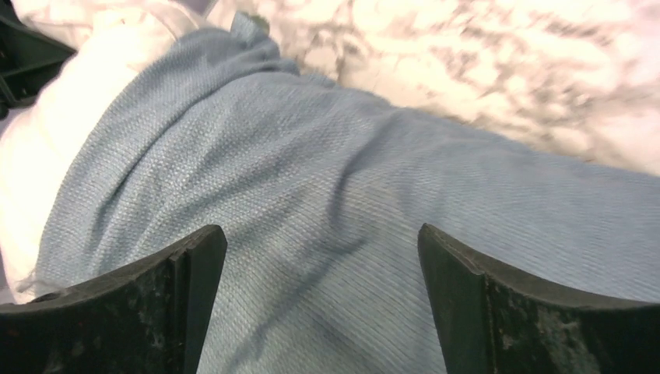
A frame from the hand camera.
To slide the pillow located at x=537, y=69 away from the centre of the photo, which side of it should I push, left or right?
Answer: left
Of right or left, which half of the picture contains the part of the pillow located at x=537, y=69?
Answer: right
